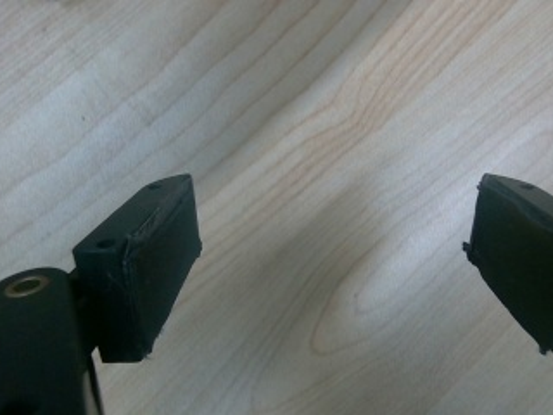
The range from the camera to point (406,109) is 5.4 inches.
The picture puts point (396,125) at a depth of 5.4 inches.
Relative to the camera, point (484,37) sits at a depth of 5.4 inches.
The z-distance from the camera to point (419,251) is 5.3 inches.
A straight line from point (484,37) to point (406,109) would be 1.7 inches long.
